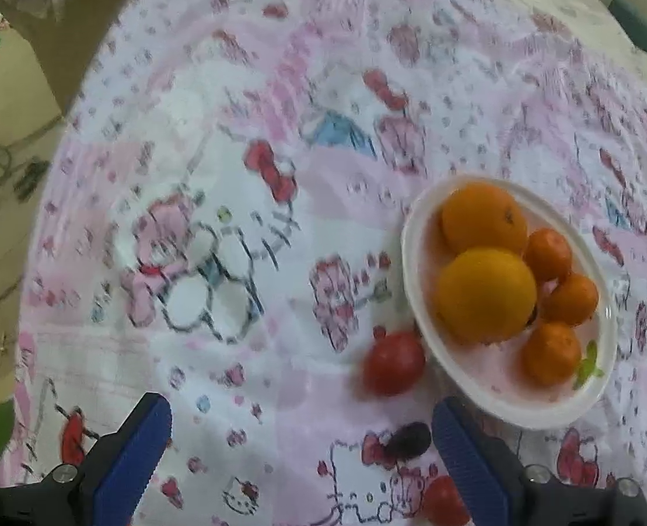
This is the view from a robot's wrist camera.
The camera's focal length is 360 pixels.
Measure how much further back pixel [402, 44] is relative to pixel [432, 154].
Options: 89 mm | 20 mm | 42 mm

89 mm

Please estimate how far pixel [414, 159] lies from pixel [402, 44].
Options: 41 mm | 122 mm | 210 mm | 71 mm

210 mm

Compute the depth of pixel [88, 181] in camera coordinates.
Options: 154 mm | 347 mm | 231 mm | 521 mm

231 mm

